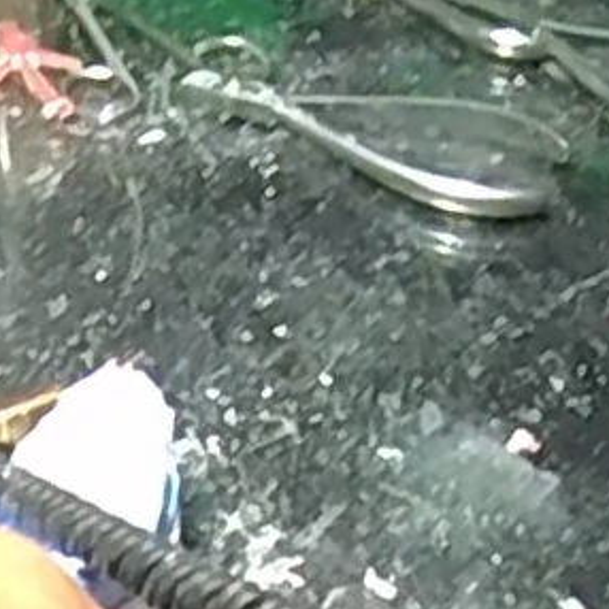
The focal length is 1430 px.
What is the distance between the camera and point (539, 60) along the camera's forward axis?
49.8cm

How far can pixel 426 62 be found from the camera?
1.634 feet

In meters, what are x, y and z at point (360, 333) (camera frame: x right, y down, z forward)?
(0.015, 0.008, 0.383)

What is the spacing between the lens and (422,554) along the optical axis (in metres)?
0.323

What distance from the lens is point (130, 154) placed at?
0.440 metres

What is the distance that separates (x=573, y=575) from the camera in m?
0.319

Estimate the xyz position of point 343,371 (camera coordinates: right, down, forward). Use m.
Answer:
(0.010, 0.017, 0.370)

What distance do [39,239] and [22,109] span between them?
0.218 ft

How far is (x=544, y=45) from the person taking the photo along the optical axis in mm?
498

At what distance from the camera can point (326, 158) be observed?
44.3cm

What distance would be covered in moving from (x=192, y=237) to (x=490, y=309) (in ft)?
0.287

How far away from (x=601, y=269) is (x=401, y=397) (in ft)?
0.271

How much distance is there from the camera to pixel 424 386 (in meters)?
0.368

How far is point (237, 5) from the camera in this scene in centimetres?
52.2

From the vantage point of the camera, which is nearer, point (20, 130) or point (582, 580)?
point (582, 580)

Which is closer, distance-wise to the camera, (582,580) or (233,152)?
(582,580)

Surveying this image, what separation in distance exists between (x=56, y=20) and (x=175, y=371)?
0.599ft

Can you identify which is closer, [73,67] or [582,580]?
[582,580]

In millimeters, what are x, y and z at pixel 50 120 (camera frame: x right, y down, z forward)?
(-79, -58, 450)

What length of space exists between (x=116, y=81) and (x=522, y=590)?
0.230m

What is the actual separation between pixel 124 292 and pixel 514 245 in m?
0.114
